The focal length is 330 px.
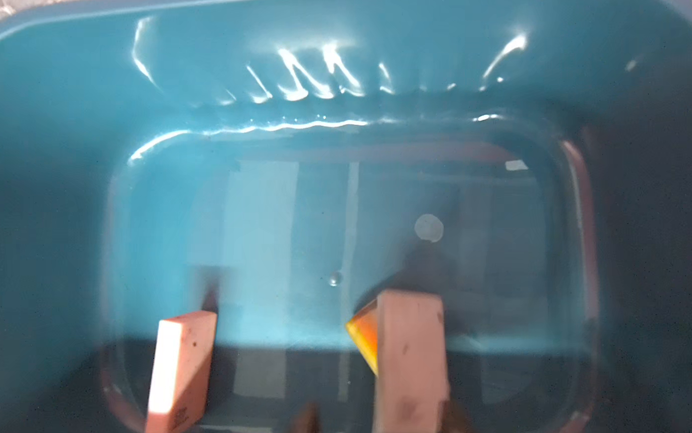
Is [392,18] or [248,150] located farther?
[248,150]

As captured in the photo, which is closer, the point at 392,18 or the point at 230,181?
the point at 392,18

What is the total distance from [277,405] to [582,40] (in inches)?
6.93

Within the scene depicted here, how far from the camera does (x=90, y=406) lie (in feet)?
0.506

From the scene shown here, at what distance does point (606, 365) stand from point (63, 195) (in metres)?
0.236

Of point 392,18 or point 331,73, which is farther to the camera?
point 331,73

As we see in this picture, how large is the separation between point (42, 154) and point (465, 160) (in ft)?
0.575

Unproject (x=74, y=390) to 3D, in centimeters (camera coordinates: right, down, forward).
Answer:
(-11.6, 7.0, 15.3)

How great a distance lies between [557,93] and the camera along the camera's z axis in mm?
125

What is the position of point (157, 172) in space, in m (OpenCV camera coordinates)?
(-0.090, -0.019, 0.174)

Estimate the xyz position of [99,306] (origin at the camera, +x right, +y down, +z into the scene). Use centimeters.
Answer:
(-11.4, 4.0, 16.7)

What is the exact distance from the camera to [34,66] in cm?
12.9

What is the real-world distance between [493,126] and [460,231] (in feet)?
0.148

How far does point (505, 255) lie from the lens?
0.137m

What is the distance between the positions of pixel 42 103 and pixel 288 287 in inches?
4.47

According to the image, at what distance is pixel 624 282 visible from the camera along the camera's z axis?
111 millimetres

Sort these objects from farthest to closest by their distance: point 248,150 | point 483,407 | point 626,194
point 248,150
point 483,407
point 626,194

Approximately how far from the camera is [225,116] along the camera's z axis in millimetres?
164

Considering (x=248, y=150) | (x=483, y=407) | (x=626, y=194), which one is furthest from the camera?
(x=248, y=150)

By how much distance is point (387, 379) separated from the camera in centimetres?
11.2

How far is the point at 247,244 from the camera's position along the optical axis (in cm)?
16.2

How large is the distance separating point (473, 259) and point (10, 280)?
0.184 metres

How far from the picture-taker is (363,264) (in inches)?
5.88
